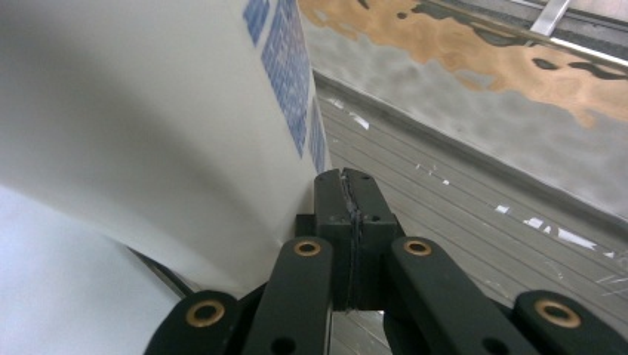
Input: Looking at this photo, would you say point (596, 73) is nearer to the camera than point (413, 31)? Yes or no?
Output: Yes
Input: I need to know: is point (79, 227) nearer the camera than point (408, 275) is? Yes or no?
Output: No
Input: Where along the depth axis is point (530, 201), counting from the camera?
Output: Approximately 17.0 cm
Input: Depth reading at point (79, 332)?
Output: Approximately 15.6 cm
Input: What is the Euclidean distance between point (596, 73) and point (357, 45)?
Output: Approximately 11.3 cm
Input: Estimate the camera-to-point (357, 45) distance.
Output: Approximately 19.0 cm
